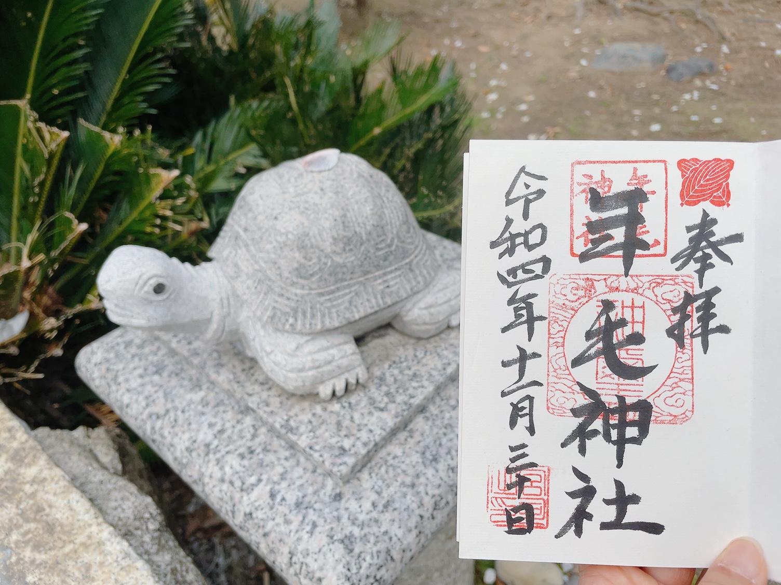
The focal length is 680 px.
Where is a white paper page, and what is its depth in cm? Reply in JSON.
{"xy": [580, 309], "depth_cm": 26.1}
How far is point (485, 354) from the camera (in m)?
0.264
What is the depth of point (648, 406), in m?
0.262
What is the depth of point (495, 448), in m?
0.266
